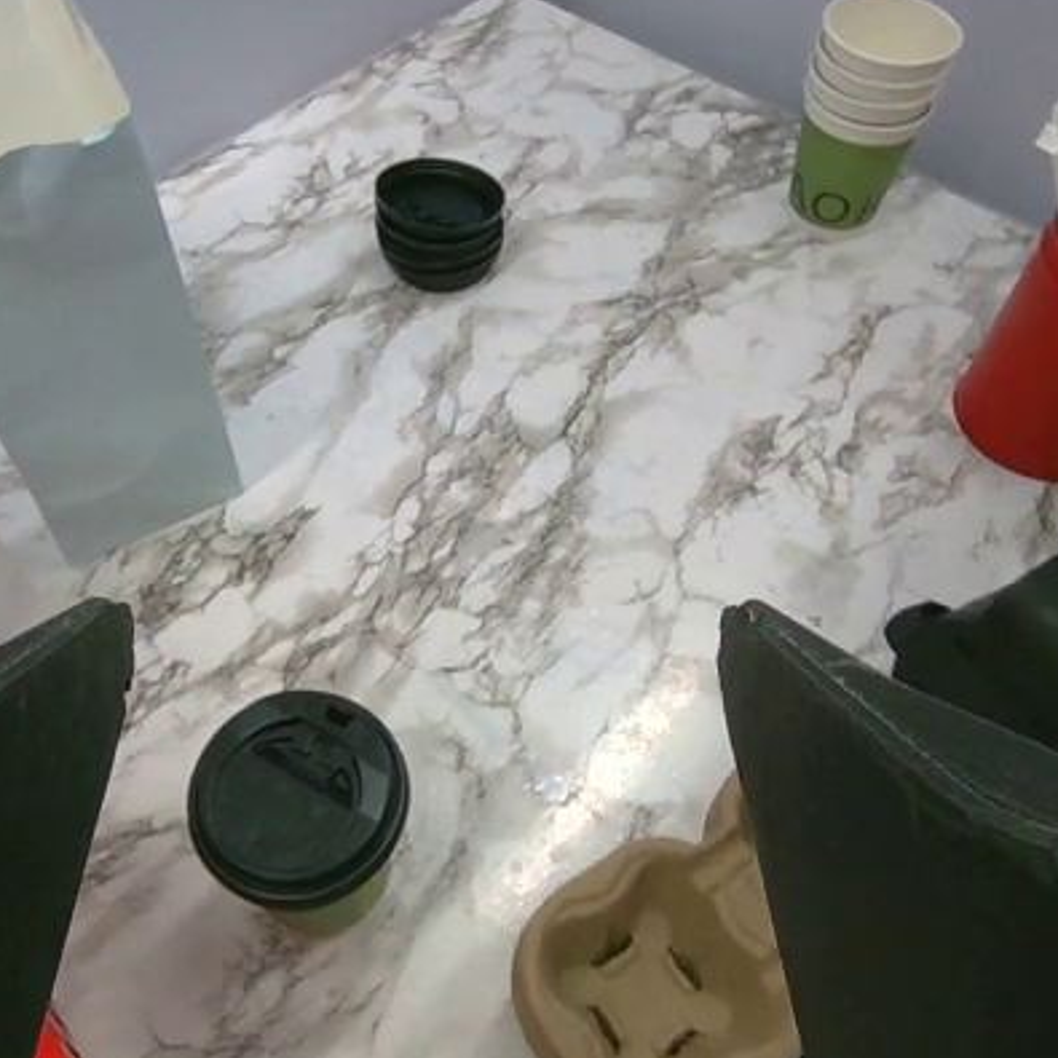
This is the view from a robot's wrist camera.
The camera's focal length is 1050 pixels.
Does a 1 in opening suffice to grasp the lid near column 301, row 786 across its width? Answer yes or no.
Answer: No.
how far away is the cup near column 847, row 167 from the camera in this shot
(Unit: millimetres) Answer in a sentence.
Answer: The estimated depth of the cup near column 847, row 167 from the camera is 737 mm.
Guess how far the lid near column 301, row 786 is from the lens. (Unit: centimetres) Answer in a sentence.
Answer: The distance between the lens and the lid near column 301, row 786 is 42.2 cm.
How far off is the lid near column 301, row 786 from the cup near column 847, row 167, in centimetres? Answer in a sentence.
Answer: The lid near column 301, row 786 lies at a distance from the cup near column 847, row 167 of about 57.7 cm.
